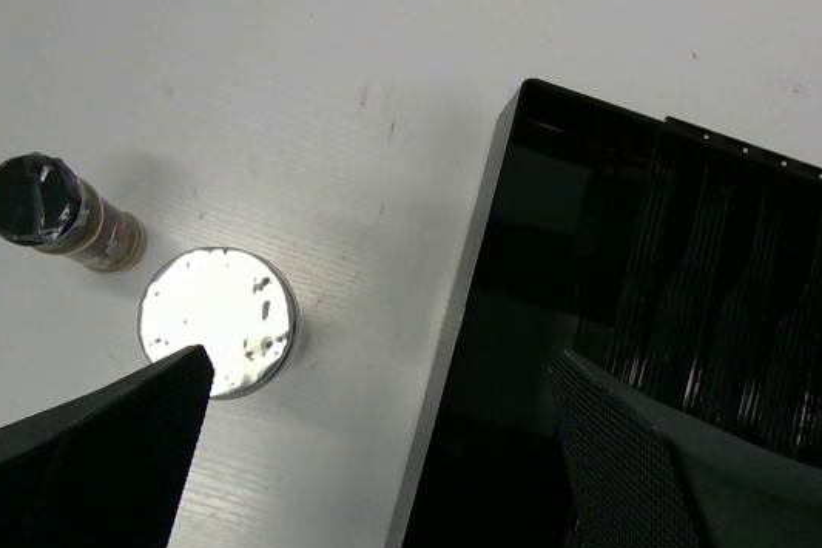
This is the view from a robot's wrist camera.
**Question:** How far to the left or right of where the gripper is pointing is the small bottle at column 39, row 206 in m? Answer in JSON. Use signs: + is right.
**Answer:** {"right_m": -0.152}

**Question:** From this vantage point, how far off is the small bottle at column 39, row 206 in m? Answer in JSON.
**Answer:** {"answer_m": 0.258}

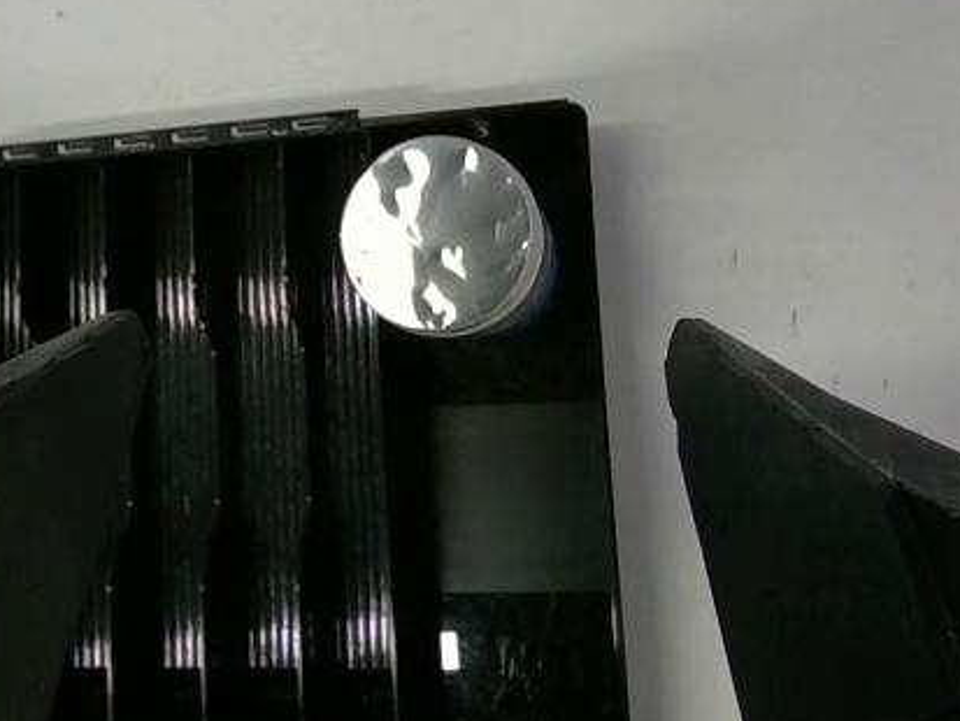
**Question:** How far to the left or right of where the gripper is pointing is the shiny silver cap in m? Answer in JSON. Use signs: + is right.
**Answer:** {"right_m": 0.008}

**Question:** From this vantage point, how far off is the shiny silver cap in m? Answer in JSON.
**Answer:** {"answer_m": 0.261}

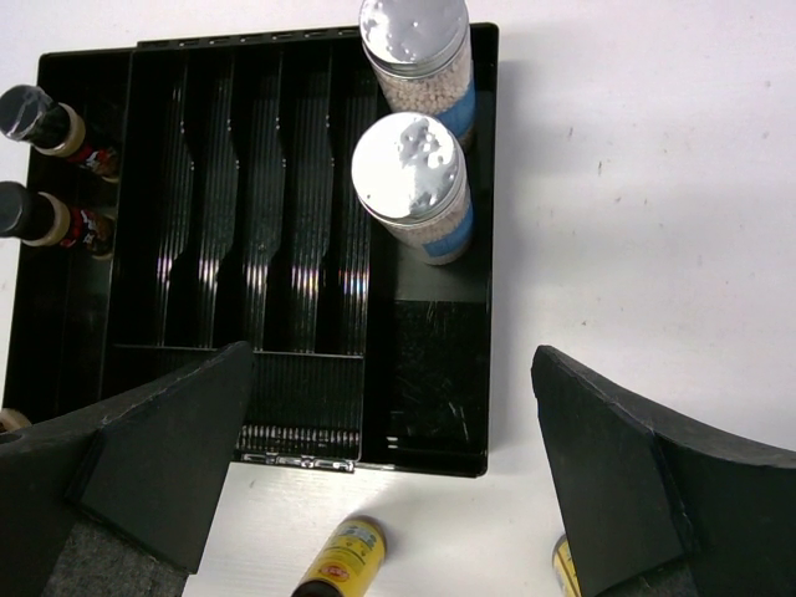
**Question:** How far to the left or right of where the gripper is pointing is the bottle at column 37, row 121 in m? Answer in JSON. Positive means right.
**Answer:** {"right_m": -0.255}

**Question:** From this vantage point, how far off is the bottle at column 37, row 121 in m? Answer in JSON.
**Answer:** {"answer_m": 0.337}

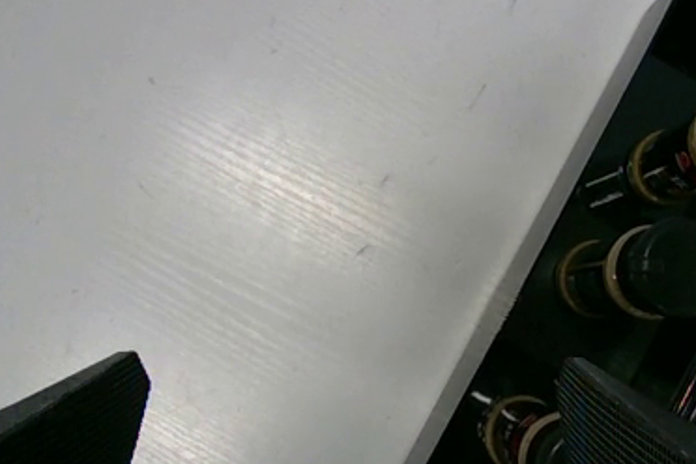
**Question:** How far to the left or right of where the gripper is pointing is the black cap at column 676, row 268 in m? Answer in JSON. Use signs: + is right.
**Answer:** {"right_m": 0.119}

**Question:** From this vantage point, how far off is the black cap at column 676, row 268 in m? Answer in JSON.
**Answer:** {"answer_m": 0.280}

